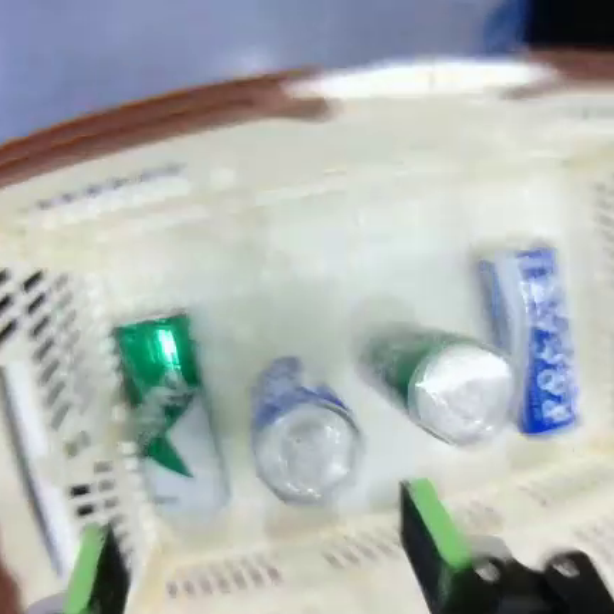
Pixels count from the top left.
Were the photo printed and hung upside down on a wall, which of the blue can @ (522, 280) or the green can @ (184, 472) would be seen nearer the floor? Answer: the blue can
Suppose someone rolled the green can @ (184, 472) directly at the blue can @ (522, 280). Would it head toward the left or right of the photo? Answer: right
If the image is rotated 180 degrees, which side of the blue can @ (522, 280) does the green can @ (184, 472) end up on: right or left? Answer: right
